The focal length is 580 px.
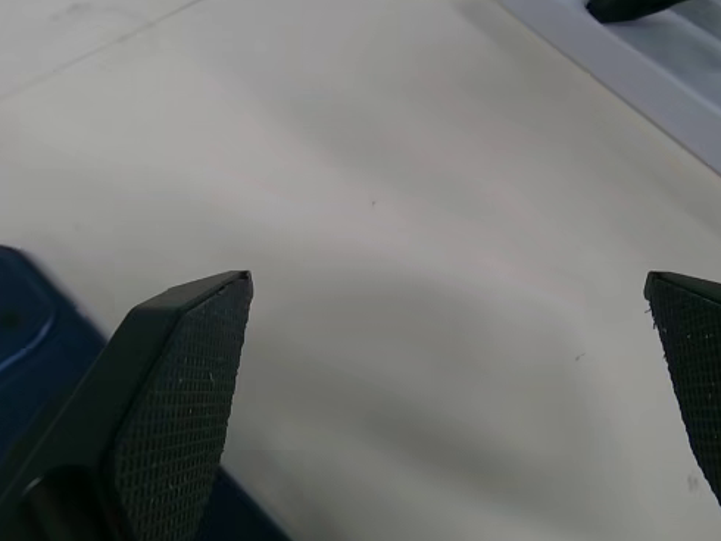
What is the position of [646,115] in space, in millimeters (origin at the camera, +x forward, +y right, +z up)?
(203, 105, 57)

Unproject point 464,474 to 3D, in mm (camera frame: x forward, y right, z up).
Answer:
(127, 23, -44)

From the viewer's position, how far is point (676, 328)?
0.090 metres

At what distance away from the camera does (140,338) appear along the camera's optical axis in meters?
0.072

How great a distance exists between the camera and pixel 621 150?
0.635 feet

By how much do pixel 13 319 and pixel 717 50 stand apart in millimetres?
260

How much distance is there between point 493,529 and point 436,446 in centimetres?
2.1

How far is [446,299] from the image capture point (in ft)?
0.498

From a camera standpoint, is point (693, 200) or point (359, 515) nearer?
point (359, 515)

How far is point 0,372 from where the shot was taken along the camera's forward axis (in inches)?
5.68

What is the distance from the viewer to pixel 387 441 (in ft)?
0.431

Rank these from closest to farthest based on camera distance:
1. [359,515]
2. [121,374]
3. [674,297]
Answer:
[121,374] < [674,297] < [359,515]

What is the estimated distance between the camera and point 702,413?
8.2cm

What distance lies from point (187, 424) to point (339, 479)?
0.060 meters

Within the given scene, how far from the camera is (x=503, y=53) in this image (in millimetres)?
222

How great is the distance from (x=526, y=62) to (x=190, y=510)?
0.201 m

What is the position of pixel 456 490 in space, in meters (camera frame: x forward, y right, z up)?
(0.126, 0.021, -0.047)

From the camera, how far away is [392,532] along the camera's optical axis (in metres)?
0.122

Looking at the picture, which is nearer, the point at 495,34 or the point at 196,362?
the point at 196,362

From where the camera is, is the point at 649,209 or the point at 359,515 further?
the point at 649,209

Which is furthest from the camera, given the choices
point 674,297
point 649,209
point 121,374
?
point 649,209

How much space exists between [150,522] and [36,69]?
0.197 metres

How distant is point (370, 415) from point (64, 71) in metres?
0.167
